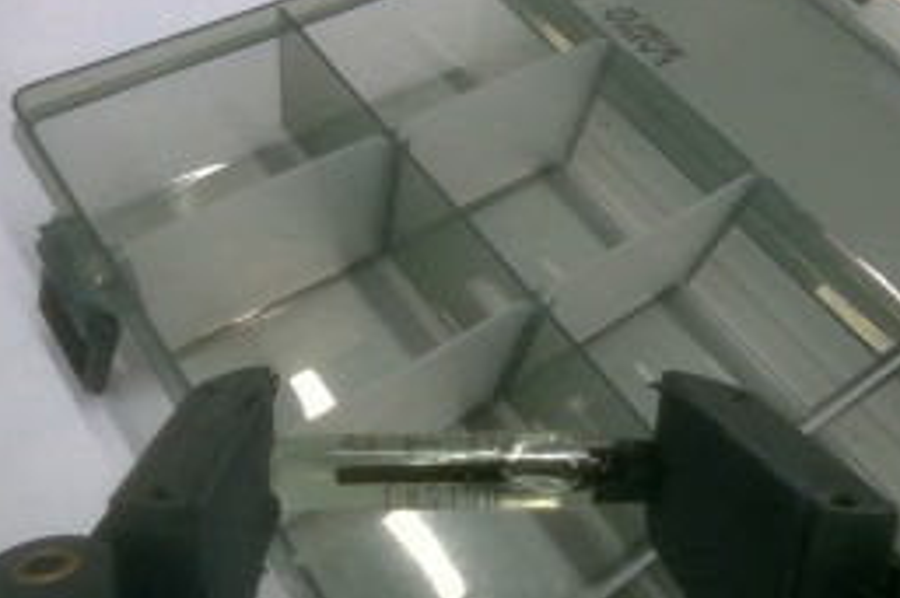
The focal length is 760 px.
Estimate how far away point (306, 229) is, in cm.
16.8
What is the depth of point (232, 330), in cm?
18.0
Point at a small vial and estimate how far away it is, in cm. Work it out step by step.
Pixel: (471, 470)
Opposite edges: (274, 472), (635, 472)
Size in the image = 635 - 274 = 361 px
Real size ≈ 4.2 cm
Distance = focal length × real size / size in the image = 760 × 4.2 / 361 = 8.8 cm
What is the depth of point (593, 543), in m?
0.17
